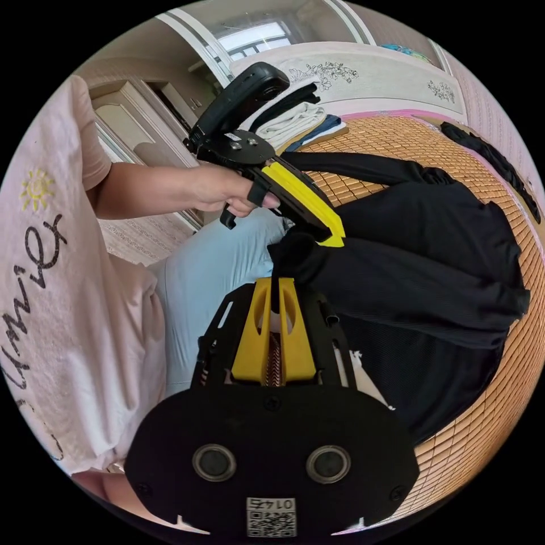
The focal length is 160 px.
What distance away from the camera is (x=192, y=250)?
0.855ft

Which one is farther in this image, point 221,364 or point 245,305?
point 245,305

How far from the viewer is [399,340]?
140mm

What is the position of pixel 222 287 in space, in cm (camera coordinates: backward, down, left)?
(-24.9, 1.5, 7.6)

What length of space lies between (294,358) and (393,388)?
161mm

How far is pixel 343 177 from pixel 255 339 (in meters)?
0.39

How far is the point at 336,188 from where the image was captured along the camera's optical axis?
30.1 cm

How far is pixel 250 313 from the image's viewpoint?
86 mm

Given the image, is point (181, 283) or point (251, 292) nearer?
point (251, 292)

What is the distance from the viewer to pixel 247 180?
12.7 centimetres

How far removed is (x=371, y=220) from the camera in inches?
9.06

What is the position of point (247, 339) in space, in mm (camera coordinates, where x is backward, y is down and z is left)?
(-72, 29, 11)

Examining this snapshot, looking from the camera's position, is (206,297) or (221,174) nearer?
(221,174)

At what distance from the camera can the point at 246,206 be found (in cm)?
15.5

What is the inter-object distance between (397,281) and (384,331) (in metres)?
0.06

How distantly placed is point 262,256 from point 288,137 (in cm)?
44.2

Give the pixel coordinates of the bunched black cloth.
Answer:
(431, 255)

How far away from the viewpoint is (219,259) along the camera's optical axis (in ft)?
0.84
